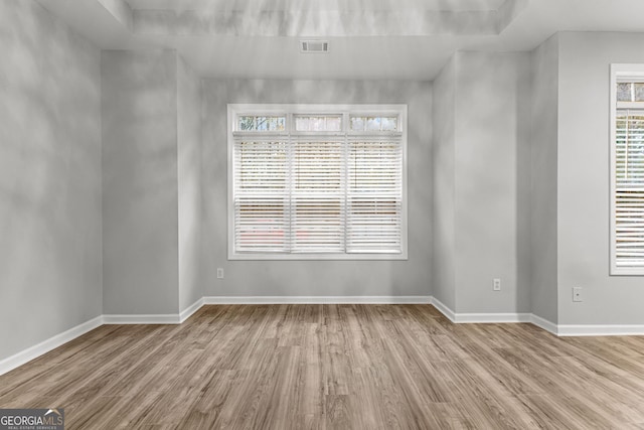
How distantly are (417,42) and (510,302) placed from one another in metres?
2.92

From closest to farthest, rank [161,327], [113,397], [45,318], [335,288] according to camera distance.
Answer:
[113,397], [45,318], [161,327], [335,288]

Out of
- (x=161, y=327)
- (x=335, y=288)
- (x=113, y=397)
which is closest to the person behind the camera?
(x=113, y=397)

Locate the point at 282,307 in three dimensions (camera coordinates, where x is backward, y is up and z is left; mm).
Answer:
(-4777, -1159, 498)

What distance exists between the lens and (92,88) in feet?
12.9

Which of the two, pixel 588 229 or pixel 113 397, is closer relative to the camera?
pixel 113 397

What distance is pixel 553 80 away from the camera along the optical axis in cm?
376

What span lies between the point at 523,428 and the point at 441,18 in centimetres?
351

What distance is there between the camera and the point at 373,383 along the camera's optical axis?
262 cm

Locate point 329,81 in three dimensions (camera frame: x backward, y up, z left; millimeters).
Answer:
(-4934, 1731, -98)

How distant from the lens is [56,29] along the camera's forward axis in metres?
3.38

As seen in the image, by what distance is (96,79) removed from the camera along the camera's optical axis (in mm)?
4008

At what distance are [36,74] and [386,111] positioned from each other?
3711mm

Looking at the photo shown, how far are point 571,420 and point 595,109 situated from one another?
116 inches

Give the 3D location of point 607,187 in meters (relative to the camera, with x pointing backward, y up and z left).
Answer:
(-3.69, 0.26, -2.76)

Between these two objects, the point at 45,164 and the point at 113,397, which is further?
the point at 45,164

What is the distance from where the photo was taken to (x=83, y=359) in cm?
308

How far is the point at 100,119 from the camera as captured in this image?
4.05 m

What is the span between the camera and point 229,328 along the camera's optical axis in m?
3.91

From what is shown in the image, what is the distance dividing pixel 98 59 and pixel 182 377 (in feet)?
11.1

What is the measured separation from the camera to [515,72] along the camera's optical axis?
415cm

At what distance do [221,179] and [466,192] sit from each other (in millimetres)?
2997
